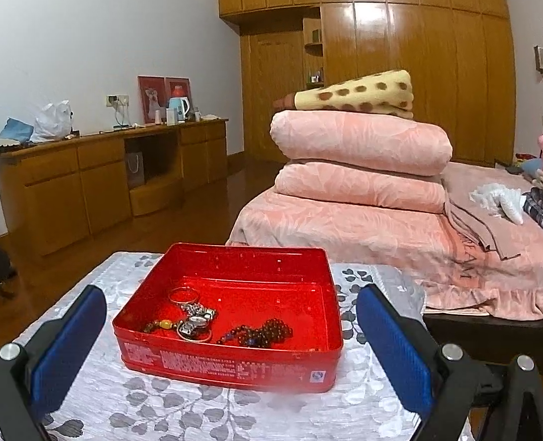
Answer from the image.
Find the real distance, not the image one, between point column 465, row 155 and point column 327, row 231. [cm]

Just about 285.0cm.

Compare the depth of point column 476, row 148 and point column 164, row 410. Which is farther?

Point column 476, row 148 is further away.

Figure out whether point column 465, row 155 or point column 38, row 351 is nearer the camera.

Point column 38, row 351, it seems.

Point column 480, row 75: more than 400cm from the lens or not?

no

